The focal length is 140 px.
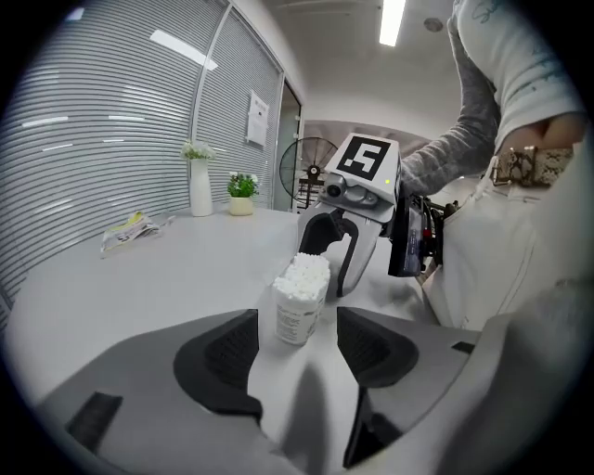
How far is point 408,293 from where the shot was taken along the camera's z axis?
0.198 metres

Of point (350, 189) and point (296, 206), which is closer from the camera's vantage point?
point (350, 189)

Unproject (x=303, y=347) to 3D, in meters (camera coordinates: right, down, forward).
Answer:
(0.006, 0.112, 0.120)

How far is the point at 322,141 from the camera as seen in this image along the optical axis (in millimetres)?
1426

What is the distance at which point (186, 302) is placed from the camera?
147 millimetres

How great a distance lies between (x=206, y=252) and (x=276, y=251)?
154 millimetres

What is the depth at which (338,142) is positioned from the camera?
2.742m

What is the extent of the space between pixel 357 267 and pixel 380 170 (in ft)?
0.358

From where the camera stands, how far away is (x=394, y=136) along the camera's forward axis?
2091 millimetres

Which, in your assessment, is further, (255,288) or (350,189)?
(255,288)

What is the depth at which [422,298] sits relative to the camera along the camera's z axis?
7.28 inches

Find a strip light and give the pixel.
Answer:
[392, 20]

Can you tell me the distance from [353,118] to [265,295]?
3137 mm

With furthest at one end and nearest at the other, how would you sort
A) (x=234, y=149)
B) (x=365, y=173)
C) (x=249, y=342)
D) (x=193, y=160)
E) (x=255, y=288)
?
(x=234, y=149) > (x=193, y=160) > (x=255, y=288) > (x=365, y=173) > (x=249, y=342)

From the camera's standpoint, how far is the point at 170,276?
0.607ft

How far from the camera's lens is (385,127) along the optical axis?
76.28 inches

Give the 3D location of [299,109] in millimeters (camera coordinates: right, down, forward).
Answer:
(17, -2374, 2044)

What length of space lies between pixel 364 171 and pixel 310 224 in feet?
0.314
